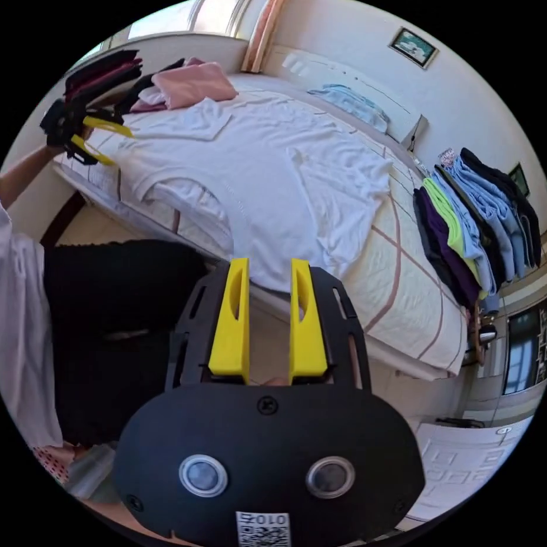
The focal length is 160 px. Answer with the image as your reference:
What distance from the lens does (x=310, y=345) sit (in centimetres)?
6.6

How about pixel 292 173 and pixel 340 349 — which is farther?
pixel 292 173

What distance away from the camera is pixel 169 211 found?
22.1cm

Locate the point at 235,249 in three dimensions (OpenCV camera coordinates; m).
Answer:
(-0.054, -0.035, 0.231)

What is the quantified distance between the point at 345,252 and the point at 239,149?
242 mm

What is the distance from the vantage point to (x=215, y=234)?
0.748ft

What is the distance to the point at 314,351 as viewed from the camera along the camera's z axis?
64mm

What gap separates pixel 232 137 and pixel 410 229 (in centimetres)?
43.7

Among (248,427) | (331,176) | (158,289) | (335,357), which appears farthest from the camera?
(331,176)

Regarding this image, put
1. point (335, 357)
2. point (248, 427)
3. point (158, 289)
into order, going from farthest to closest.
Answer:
point (158, 289)
point (335, 357)
point (248, 427)

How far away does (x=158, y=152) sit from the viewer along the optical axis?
0.663 feet

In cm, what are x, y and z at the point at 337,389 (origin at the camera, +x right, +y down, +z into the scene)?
(2.2, 4.0, 4.6)

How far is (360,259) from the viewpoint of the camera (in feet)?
0.742

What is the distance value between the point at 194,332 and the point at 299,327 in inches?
1.96

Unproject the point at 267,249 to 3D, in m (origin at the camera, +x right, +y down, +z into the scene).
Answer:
(-0.008, -0.032, 0.219)

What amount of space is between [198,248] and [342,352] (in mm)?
248

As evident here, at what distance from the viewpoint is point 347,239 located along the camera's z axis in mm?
218

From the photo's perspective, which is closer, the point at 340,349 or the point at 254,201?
the point at 340,349

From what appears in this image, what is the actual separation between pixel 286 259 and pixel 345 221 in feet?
0.363

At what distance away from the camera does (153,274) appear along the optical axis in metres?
0.194

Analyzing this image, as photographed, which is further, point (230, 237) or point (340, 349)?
point (230, 237)

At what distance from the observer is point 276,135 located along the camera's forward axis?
289mm

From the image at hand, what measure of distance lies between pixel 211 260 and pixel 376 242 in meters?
0.277
